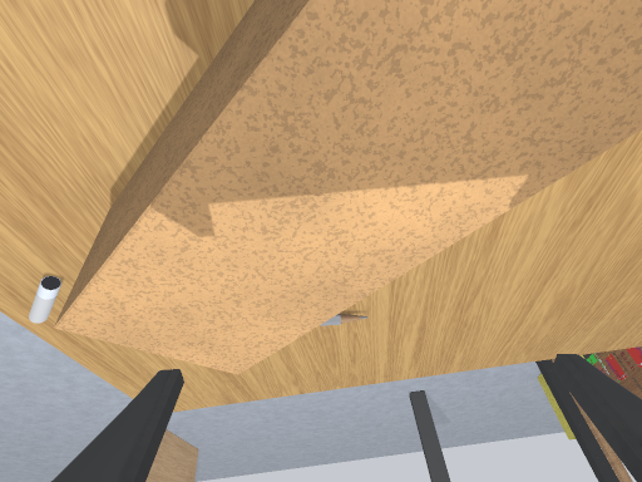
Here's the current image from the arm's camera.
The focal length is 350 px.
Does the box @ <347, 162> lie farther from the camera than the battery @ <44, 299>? no
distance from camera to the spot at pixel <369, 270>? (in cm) ~12.7 centimeters
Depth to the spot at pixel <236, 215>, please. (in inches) ~4.0 inches
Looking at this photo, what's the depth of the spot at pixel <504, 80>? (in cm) ~8.0 centimeters
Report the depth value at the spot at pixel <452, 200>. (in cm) ~10.5 centimeters
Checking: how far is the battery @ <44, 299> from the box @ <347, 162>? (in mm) ~224 millimeters
